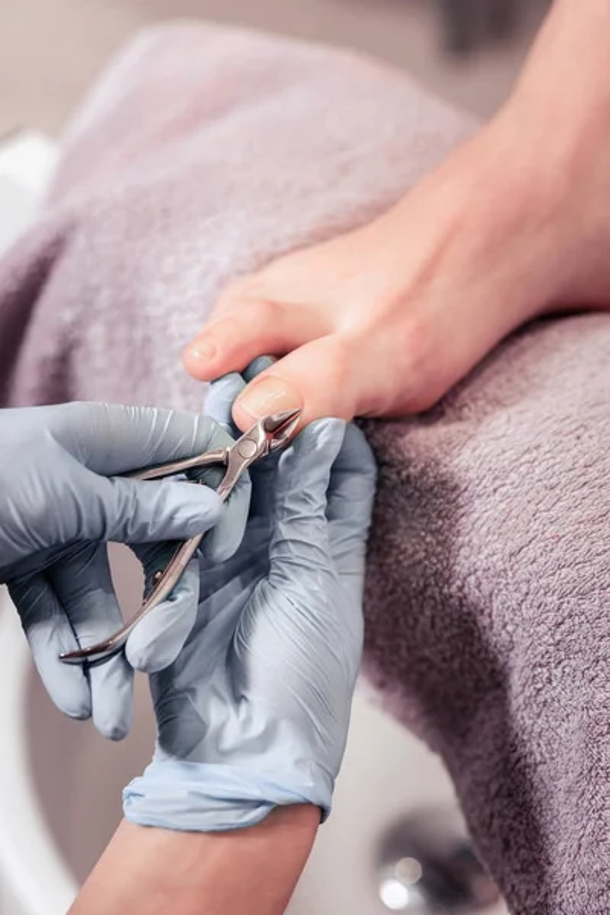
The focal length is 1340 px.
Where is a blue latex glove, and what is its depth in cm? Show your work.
Position in the image: (267, 647)
Edge pixels: (209, 830), (337, 421)
Apparent size = √((337 − 209)² + (830 − 421)²) = 429 px
True size ≈ 17.0 cm
Depth = focal length × true size / apparent size = 1340 × 17.0 / 429 = 53.1 cm
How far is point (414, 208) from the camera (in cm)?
62.7
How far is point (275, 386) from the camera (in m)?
0.541
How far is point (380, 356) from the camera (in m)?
0.577
